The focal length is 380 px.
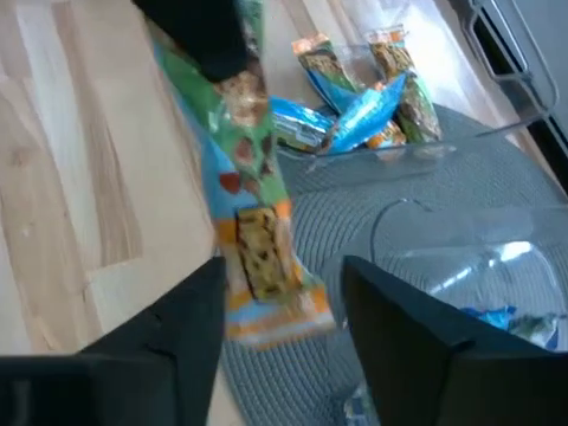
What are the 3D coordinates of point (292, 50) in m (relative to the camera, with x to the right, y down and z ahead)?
(0.007, -0.145, 0.343)

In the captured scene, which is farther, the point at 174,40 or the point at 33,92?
the point at 33,92

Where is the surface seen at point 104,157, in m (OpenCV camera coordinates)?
(-0.139, -0.043, 0.289)

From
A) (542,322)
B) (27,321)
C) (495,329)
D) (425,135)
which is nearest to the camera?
(495,329)

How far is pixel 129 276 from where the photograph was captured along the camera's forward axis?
268 millimetres

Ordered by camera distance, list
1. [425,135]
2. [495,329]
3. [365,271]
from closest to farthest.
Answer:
1. [495,329]
2. [365,271]
3. [425,135]

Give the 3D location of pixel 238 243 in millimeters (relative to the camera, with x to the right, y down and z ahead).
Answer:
(-13, 9, 112)

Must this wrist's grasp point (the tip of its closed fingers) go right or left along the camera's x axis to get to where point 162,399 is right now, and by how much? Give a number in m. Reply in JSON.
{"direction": "left", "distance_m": 0.020}

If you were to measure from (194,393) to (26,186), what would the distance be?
0.866ft

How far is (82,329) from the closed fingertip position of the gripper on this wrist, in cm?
20.5

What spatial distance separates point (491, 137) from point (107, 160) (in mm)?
369

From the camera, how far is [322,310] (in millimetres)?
126

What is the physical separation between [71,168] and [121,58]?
0.11m

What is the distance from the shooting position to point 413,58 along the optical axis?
41.3 cm

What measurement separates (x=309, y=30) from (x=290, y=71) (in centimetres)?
5.9

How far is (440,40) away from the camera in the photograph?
1.422 ft

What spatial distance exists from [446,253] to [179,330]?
325mm

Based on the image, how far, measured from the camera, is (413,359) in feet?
0.23

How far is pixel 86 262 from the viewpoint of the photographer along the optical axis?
0.861ft

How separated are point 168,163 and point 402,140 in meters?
0.21

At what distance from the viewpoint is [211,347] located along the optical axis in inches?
3.31

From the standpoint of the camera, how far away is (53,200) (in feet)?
0.88

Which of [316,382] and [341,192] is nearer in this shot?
[316,382]

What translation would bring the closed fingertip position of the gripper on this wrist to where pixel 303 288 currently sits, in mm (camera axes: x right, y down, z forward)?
(4, 6, 14)

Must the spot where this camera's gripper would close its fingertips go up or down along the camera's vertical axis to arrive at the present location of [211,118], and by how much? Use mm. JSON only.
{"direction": "up", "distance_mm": 43}

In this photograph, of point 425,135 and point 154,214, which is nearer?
point 154,214

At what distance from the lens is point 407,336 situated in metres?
0.07
